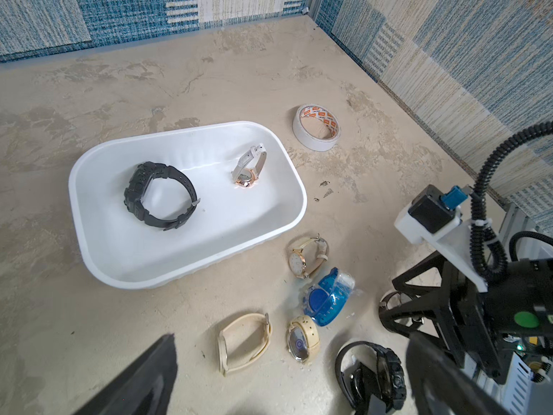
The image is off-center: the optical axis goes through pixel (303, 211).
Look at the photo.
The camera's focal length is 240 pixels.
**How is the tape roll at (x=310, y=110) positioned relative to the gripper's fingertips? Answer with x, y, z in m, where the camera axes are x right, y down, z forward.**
0.033, -0.226, 0.369

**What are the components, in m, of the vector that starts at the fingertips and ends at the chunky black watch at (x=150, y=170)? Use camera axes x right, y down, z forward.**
-0.169, -0.092, 0.191

